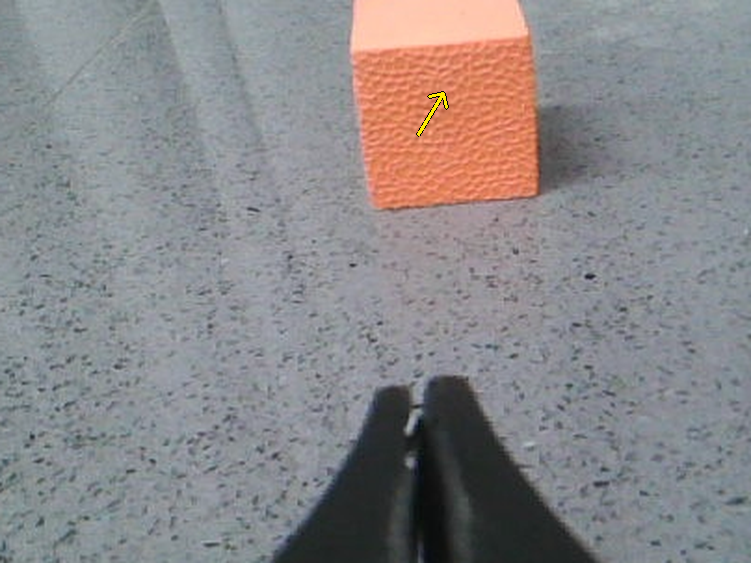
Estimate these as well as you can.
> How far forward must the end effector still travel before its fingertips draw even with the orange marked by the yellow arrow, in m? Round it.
About 0.19m.
